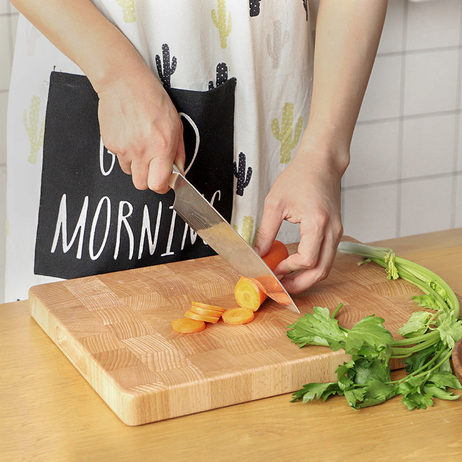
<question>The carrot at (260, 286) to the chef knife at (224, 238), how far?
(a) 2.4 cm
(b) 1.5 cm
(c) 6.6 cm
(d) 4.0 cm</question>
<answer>(c)</answer>
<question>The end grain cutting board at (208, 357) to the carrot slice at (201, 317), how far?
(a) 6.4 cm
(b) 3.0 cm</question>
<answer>(a)</answer>
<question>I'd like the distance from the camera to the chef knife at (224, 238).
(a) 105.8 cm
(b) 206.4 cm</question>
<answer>(a)</answer>
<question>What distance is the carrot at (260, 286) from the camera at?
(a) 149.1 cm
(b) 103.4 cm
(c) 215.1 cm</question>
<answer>(b)</answer>
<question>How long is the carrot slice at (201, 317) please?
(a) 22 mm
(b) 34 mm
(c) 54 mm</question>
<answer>(b)</answer>
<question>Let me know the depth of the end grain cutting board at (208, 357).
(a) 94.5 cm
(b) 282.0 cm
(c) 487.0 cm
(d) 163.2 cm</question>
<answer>(a)</answer>
